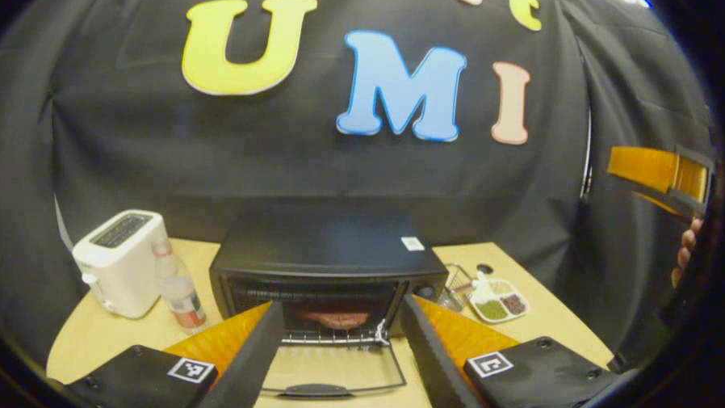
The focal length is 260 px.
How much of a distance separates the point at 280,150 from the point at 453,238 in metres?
0.654

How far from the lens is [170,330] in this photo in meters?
0.330

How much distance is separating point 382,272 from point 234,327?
0.258 m

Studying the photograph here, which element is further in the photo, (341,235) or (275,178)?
(275,178)

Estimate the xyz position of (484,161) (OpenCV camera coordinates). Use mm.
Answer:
(393, -145, 748)

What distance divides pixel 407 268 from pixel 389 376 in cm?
22.0

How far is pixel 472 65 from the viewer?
0.621 metres

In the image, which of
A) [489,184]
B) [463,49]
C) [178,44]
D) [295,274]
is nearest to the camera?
[295,274]

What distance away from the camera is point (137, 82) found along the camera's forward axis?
40.8 cm

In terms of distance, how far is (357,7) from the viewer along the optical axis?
0.487m

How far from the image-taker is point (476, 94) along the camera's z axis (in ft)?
2.169

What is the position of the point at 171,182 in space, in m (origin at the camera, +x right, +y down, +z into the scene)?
(-0.519, -0.058, 0.564)

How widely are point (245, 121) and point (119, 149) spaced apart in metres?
0.416

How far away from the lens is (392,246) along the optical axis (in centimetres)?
41.4

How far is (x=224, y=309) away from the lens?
340 mm

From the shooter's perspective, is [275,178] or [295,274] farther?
[275,178]

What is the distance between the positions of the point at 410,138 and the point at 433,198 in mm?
220

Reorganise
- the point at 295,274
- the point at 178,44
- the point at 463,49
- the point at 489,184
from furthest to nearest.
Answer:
the point at 489,184, the point at 463,49, the point at 178,44, the point at 295,274

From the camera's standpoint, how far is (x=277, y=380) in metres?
0.297

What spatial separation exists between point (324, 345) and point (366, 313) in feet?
0.375

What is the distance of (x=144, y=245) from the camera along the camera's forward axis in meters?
0.363

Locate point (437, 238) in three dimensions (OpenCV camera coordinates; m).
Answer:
(0.256, 0.135, 0.849)

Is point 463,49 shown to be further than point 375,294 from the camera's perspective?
Yes
